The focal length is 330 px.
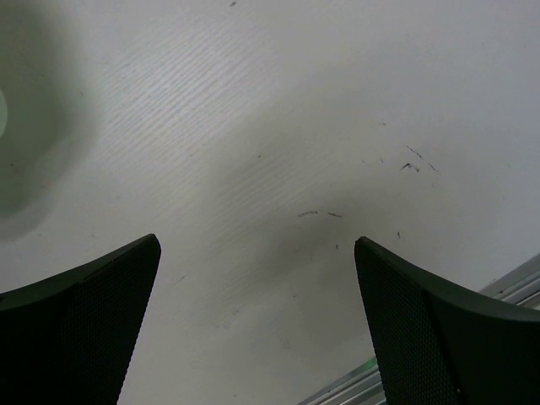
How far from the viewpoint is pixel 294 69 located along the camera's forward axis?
0.781 ft

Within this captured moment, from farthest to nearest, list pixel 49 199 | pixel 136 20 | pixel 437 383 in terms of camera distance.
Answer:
pixel 49 199, pixel 136 20, pixel 437 383

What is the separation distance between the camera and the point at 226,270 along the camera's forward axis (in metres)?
0.266

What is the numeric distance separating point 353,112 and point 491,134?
4.32 inches

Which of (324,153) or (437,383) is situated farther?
(324,153)

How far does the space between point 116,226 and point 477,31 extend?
306 mm

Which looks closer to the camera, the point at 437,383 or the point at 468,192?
the point at 437,383

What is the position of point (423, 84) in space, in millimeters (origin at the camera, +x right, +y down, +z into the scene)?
(114, -91, 243)

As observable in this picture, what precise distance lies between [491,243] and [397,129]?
0.408 ft

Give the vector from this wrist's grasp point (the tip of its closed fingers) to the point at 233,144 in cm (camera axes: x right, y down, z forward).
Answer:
(-2.1, -6.3, 9.8)

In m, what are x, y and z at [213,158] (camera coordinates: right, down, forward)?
(-0.043, -0.037, 0.249)

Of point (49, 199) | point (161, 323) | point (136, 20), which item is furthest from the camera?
point (161, 323)

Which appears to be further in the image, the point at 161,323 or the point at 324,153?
the point at 161,323

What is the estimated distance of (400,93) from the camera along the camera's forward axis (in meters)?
0.243

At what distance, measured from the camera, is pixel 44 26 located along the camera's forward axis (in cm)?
22.8

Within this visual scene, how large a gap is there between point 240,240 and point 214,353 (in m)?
0.102

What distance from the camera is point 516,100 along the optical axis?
247 millimetres

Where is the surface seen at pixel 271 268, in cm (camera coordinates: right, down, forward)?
(0.1, 4.9, 26.7)

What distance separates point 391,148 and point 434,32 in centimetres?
8.7

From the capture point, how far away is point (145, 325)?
0.897ft

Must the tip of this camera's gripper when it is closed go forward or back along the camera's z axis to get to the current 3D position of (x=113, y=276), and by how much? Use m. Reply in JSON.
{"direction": "back", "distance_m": 0.042}

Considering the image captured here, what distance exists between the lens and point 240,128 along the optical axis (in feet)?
0.804

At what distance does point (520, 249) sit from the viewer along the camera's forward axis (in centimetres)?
27.0

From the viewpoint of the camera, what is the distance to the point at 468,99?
24.6 centimetres

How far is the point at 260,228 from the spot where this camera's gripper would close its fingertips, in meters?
0.111

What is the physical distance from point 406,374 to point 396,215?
181 millimetres

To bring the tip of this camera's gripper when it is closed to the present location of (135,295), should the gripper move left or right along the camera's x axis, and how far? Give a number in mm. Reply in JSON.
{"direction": "left", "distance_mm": 45}
